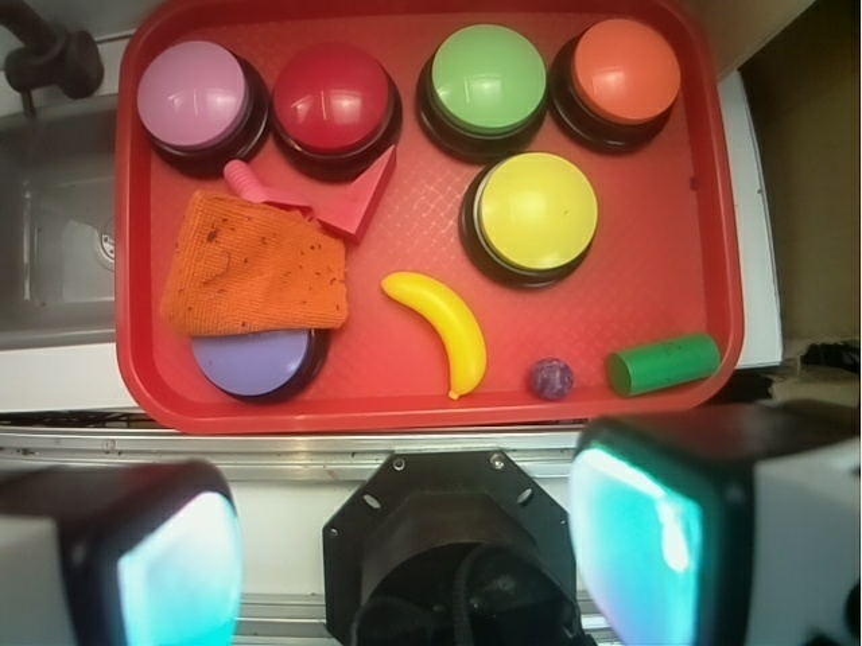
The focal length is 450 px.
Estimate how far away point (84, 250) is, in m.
0.302
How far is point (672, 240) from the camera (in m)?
0.297
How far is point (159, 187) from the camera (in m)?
0.298
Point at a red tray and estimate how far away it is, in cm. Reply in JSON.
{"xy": [404, 389], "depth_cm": 29.1}
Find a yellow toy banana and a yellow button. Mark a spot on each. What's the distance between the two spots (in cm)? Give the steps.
Yellow toy banana: at (441, 327), depth ≈ 27.9 cm
Yellow button: at (534, 213), depth ≈ 25.9 cm
Offset across the image ≈ 8.6 cm
Depth offset = 27.9 - 25.9 = 2.0 cm
Distance = sqrt(offset across the image^2 + depth offset^2) = sqrt(8.6^2 + 2.0^2) = 8.8 cm
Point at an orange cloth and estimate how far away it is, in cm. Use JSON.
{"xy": [253, 267], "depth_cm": 23.6}
